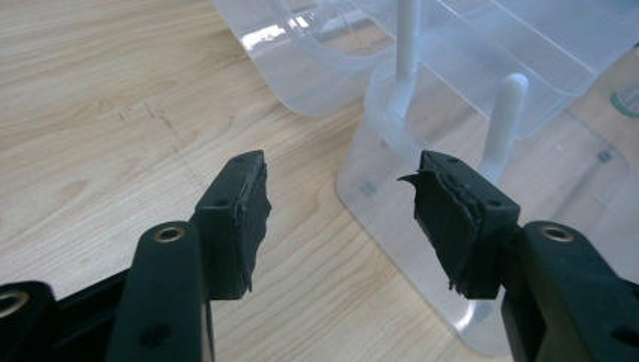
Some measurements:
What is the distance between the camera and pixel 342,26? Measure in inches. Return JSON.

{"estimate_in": 14.5}

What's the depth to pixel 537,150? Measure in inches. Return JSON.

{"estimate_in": 13.1}

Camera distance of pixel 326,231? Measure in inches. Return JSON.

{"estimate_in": 9.4}

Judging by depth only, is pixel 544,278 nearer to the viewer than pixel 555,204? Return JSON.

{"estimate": true}

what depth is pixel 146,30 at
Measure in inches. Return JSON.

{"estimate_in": 12.1}

